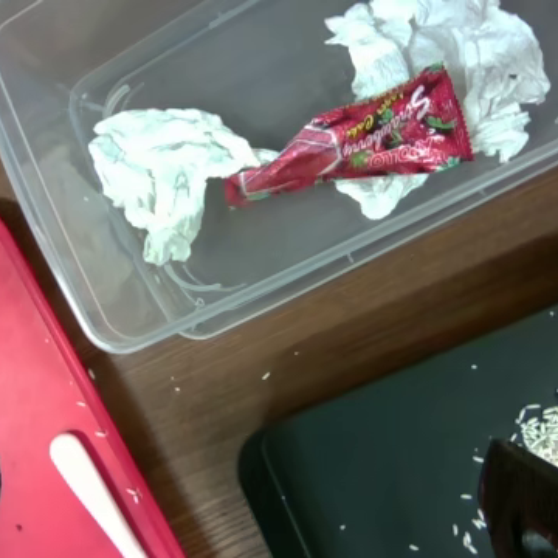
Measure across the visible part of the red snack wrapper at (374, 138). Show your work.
Physical size ≈ 13.1 cm
Opposite edges: (227, 188), (460, 110)
Apparent size = √((460 − 227)² + (188 − 110)²) = 246 px
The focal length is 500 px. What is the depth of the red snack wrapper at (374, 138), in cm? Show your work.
Depth = focal length × physical size ÷ apparent size = 500 × 13.1 ÷ 246 = 26.6 cm
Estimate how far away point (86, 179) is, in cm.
30.1
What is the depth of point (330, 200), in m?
0.30
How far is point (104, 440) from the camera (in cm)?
32.3
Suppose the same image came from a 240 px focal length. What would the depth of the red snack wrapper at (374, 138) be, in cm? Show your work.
Depth = focal length × physical size ÷ apparent size = 240 × 13.1 ÷ 246 = 12.8 cm
